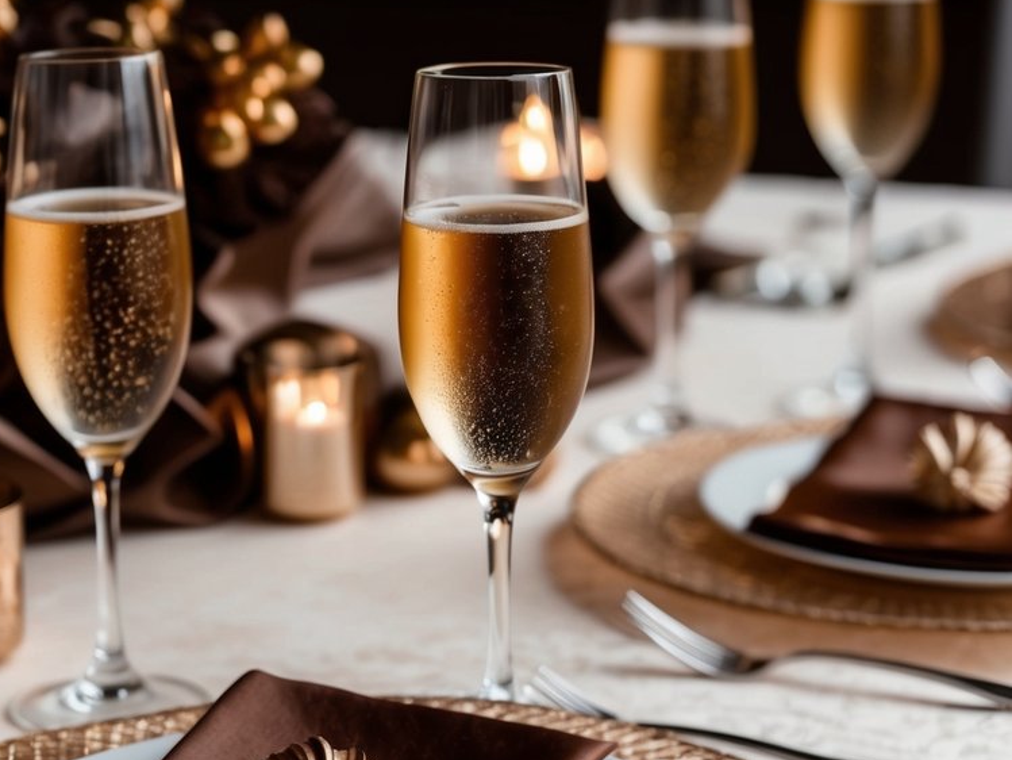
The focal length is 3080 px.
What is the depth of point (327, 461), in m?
1.385
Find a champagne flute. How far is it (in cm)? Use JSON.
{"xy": [99, 307], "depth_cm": 113.8}
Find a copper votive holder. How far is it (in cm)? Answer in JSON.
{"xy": [311, 422], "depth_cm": 137.8}
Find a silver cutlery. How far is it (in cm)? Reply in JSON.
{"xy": [731, 736], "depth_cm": 109.9}
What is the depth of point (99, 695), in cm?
116.7
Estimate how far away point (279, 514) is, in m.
1.393
